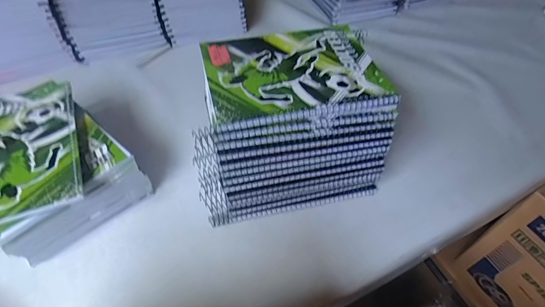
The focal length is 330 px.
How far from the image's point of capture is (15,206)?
326 millimetres

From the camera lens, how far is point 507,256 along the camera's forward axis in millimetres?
594

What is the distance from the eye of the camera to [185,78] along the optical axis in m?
0.553

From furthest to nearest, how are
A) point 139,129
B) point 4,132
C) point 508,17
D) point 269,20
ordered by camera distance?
point 508,17 → point 269,20 → point 139,129 → point 4,132

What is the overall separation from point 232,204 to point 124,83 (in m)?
0.332

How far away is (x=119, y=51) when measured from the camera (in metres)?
0.618

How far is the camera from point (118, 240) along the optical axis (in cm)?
39.3

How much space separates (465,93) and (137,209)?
1.820 ft

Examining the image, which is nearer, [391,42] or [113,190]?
[113,190]

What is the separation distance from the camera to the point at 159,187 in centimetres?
44.2

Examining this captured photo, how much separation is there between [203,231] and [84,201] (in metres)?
0.134

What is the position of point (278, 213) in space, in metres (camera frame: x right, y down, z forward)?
(0.008, 0.075, 0.417)

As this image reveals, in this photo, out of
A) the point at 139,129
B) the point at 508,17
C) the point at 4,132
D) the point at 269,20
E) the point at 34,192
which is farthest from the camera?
the point at 508,17

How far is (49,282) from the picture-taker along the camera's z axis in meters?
0.357

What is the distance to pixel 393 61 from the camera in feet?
2.129

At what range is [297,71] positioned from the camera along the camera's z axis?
0.382 metres

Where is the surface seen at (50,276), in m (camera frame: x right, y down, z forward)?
(-0.240, 0.133, 0.361)

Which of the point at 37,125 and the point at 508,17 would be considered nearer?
the point at 37,125

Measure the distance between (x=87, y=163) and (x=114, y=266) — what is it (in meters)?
0.118

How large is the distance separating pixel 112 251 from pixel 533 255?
24.96 inches

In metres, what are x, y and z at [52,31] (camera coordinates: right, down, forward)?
(-0.357, -0.198, 0.542)

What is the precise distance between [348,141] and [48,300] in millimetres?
354

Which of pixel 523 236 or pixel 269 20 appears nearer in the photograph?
pixel 523 236
